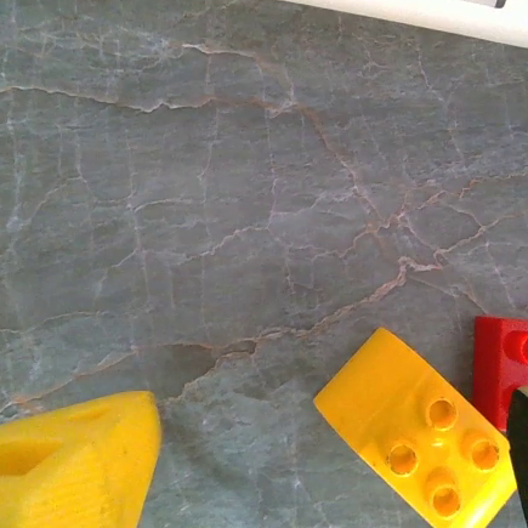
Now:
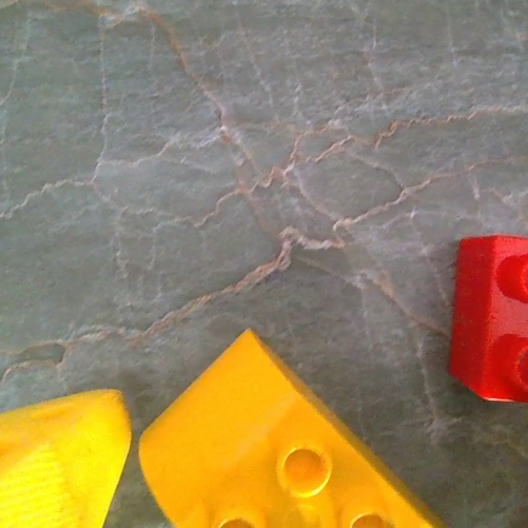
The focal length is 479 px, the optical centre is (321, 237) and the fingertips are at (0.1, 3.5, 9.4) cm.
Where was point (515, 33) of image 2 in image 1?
out of view
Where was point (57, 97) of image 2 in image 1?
[240, 168]
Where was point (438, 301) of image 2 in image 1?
[507, 305]
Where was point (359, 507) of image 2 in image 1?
[475, 438]
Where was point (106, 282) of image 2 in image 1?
[281, 297]
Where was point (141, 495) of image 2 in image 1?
[312, 443]
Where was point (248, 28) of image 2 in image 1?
[368, 115]
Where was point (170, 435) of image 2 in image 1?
[340, 397]
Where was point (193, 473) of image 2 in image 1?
[365, 420]
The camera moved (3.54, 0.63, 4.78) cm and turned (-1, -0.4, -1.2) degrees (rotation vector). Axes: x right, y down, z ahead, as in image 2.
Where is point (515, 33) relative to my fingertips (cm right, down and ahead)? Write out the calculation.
Same point in image 1: out of view, so can't triangulate
Depth by eye ~ 11.9 cm
Right of the camera = (x - centre x) * depth / focal length = (515 - 321) * 11.9 / 479 = 4.8 cm
Down from the camera = (y - centre y) * depth / focal length = (33 - 237) * 11.9 / 479 = -5.1 cm
From the fingertips = (right, down, depth) - fingertips = (4.8, -5.1, 11.9) - (0.1, 3.5, 9.4) = (4.7, -8.6, 2.5) cm
Is that point where the fingertips would close? no
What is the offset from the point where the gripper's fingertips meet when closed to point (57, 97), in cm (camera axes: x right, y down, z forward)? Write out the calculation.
Same point in image 1: (240, 168)
Lens distortion: small
Corrected for the turn = (240, 168) rotated by (1, 0.4, 1.2) degrees = (245, 158)
Shift in x = 245 - 57 = 188 px
Pixels from centre = 245 - 321 = -76 px
Depth = (focal length * move right - pixels from centre * move ahead) / shift = (479 * 3.54 - (-76) * 4.78) / 188 = (1695.66 - (-363.28)) / 188 = 2058.94 / 188 = 11.0 cm
Right of the camera = (x - centre x) * depth / focal length = (57 - 321) * 11.0 / 479 = -6.1 cm
Down from the camera = (y - centre y) * depth / focal length = (97 - 237) * 11.0 / 479 = -3.2 cm
From the fingertips = (right, down, depth) - fingertips = (-6.1, -3.2, 11.0) - (0.1, 3.5, 9.4) = (-6.2, -6.7, 1.6) cm
Is that point where the fingertips would close? no
